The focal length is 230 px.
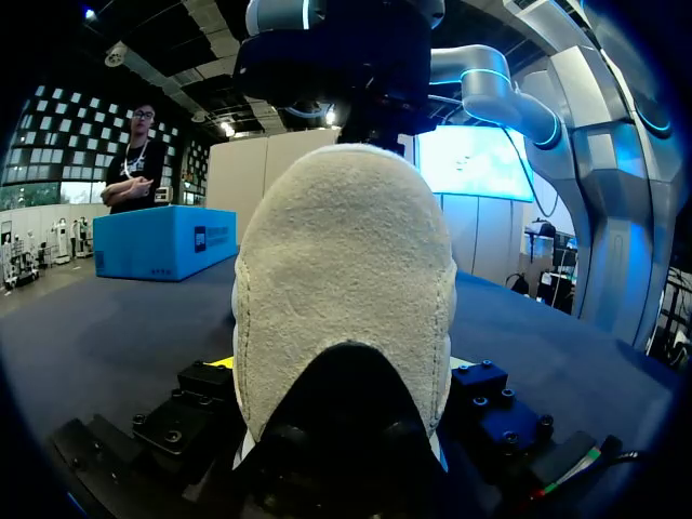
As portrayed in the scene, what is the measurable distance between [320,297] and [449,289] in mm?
44

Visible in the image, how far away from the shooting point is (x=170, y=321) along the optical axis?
19.6cm

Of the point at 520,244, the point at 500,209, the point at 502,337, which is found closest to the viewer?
the point at 502,337

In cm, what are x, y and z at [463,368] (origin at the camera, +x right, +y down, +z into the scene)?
(5.4, 4.7, 8.6)

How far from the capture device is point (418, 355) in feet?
0.217

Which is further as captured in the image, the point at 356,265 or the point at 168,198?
the point at 168,198

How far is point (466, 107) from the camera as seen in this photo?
35.8 centimetres

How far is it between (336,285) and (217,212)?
579 millimetres

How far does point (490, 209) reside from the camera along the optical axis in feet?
6.967

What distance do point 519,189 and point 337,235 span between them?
6.745 feet

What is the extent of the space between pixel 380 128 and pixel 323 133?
2410 millimetres

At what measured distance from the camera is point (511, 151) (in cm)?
136.8

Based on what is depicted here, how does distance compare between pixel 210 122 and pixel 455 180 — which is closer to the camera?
pixel 455 180

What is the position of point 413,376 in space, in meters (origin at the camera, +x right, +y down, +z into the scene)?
(0.022, 0.036, 0.064)

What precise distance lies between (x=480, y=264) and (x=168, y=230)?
2.681 metres

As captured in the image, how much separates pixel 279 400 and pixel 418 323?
51 millimetres

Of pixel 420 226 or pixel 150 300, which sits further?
pixel 150 300

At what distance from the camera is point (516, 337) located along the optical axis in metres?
0.188

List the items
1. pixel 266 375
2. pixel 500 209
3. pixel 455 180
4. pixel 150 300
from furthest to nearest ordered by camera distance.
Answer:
pixel 500 209 > pixel 455 180 > pixel 150 300 > pixel 266 375

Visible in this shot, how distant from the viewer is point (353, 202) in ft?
0.220

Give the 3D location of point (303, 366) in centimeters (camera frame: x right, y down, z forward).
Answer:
(-1.2, 3.0, 6.3)

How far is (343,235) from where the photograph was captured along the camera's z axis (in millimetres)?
68

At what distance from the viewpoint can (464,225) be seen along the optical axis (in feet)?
7.272
